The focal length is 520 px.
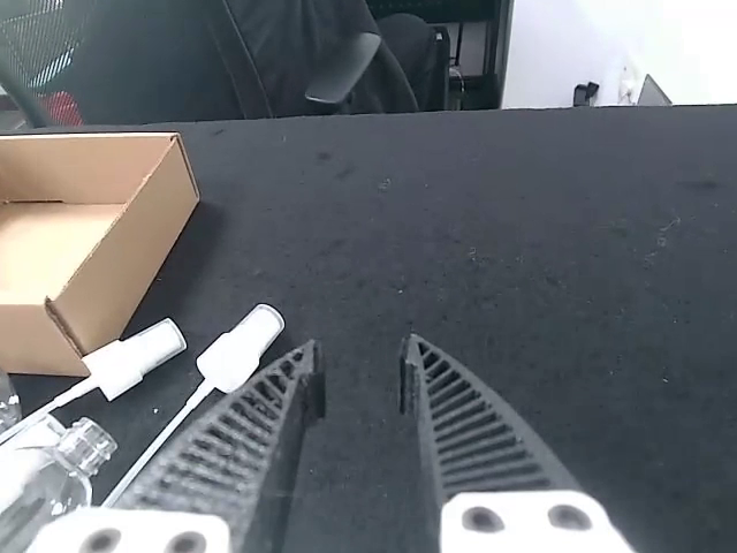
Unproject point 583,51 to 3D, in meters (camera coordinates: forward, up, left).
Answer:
(1.269, 0.533, -0.534)

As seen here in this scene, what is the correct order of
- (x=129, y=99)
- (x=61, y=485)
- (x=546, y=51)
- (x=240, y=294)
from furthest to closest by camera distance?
(x=546, y=51) → (x=129, y=99) → (x=240, y=294) → (x=61, y=485)

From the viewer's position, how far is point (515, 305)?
0.259m

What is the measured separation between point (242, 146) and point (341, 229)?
0.126 meters

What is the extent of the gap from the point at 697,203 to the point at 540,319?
13.4 centimetres

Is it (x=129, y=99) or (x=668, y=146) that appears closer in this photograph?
(x=668, y=146)

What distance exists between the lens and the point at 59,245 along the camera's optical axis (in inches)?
12.84

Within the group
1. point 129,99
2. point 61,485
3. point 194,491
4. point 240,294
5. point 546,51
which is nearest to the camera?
point 194,491

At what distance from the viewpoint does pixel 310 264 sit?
0.291m

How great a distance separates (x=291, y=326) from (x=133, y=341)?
7.4cm

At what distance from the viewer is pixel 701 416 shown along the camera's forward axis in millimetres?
212

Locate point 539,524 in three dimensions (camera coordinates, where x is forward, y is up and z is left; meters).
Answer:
(0.078, -0.037, -0.026)

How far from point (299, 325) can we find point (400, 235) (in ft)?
0.272

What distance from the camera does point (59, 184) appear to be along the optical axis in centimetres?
35.2

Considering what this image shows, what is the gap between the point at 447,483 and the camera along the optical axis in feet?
0.295

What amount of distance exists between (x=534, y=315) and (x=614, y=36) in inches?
46.86

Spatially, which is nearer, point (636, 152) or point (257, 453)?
point (257, 453)

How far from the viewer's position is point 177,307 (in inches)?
10.94

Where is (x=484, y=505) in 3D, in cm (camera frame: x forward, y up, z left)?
(8.2, -3.6, -1.9)

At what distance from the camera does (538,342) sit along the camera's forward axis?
0.243 m

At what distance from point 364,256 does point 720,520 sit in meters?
0.192

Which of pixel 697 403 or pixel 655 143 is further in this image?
pixel 655 143

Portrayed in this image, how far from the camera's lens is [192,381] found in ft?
0.796
